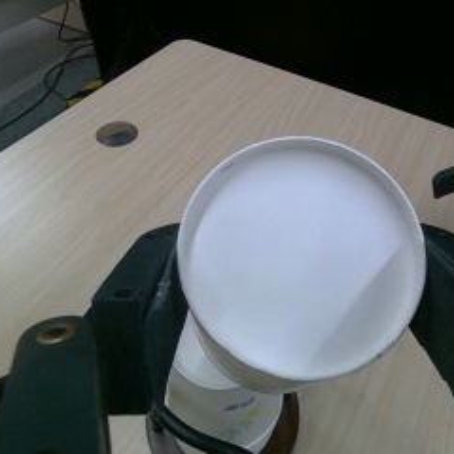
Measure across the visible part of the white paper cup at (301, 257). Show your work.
Actual size: about 5.0 cm
Opposite edges: (263, 143), (341, 376)
Size in pixels = sqrt((341 - 263)^2 + (376 - 143)^2) = 246 px
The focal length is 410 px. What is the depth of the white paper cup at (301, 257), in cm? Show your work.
Depth = focal length * actual size / size in pixels = 410 * 5.0 / 246 = 8.3 cm
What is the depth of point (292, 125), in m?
0.520
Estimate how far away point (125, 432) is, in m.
0.283
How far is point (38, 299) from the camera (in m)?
0.342
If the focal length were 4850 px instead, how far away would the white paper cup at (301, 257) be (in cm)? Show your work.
Depth = focal length * actual size / size in pixels = 4850 * 5.0 / 246 = 98.6 cm
